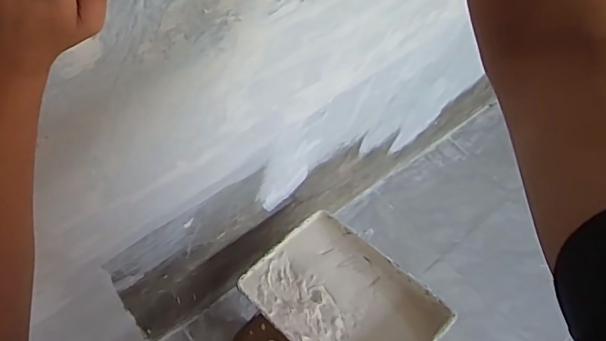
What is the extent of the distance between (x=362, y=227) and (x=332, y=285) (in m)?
0.61

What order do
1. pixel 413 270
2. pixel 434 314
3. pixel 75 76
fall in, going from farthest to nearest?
pixel 413 270, pixel 434 314, pixel 75 76

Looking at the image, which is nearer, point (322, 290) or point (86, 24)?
point (86, 24)

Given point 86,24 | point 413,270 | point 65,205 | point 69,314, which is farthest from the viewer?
point 413,270

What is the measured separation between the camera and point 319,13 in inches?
23.56

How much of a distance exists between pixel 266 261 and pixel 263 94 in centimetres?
47.1

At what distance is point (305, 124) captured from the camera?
2.795 feet

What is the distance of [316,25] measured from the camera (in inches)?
24.19

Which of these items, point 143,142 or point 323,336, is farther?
point 323,336

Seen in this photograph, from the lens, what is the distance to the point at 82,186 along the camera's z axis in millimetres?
524

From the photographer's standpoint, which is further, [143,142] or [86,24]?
[143,142]

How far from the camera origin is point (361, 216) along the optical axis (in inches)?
64.23

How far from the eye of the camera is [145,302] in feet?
3.25

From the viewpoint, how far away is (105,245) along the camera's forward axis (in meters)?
0.68

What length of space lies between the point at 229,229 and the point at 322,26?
520 mm

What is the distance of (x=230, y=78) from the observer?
0.58 metres

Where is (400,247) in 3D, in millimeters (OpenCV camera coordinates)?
(303, 244, 1600)

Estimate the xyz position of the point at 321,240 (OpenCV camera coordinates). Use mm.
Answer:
(37, 152, 1077)

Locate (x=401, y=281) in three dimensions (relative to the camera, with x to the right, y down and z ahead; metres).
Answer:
(0.196, 0.224, 1.023)

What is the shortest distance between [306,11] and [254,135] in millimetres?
241

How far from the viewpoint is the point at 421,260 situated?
1.58 meters

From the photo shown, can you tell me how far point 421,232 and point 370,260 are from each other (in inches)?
22.99

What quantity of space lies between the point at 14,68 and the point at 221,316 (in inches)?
47.10
